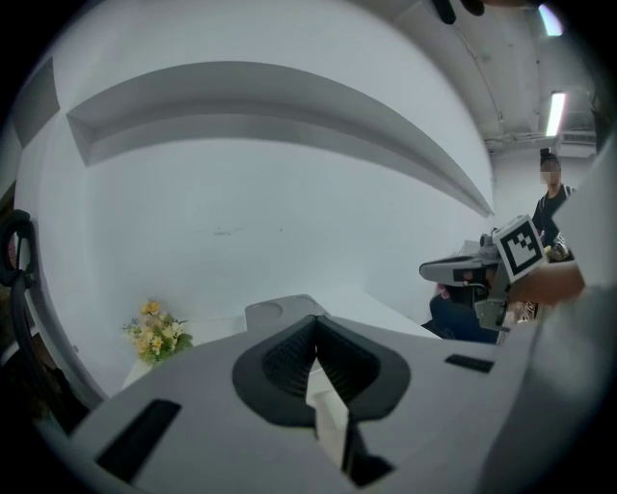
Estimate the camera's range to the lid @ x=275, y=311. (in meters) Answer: 0.355 meters.
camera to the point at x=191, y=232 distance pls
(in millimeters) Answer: 342 millimeters.
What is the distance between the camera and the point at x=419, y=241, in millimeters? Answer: 753 millimeters.
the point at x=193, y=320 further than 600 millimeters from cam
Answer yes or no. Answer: No.
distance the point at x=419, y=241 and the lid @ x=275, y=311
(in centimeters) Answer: 86.8 centimeters.
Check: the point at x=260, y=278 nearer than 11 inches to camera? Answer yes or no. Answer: No.
